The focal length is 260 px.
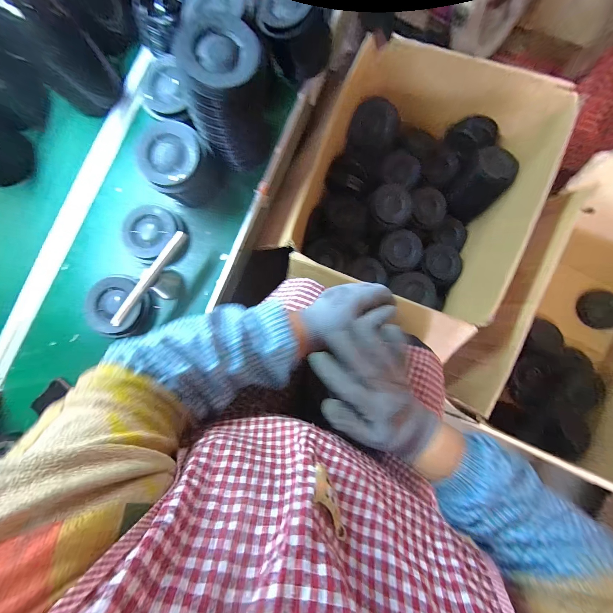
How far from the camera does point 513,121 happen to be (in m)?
0.661

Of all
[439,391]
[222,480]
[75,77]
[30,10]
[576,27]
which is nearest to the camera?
[222,480]

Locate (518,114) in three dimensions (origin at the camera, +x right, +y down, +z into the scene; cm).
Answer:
(53.3, -48.2, 64.7)

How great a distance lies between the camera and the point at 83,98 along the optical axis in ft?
1.922

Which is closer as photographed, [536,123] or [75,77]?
[75,77]

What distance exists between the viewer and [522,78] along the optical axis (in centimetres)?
60.8

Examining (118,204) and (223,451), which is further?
(118,204)

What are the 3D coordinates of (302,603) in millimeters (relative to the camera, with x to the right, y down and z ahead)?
(-2, 161, 139)

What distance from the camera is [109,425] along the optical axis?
202 millimetres

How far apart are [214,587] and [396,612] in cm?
12.2

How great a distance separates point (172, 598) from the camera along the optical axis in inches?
5.42

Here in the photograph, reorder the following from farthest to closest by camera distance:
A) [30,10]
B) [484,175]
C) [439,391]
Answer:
[484,175] > [30,10] > [439,391]

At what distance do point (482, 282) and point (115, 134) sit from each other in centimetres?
90.7

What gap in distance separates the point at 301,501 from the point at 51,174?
84.6cm

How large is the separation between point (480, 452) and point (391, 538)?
138mm

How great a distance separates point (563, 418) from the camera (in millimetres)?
767

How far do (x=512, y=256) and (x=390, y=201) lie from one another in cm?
33.4

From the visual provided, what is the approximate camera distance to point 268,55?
53.1 centimetres

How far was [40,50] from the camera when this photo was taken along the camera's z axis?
1.646 feet

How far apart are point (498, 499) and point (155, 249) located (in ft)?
2.091

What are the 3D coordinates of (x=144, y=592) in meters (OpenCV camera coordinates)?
(-0.083, 0.146, 0.131)

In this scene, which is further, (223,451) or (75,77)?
(75,77)

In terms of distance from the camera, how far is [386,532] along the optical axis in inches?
8.09
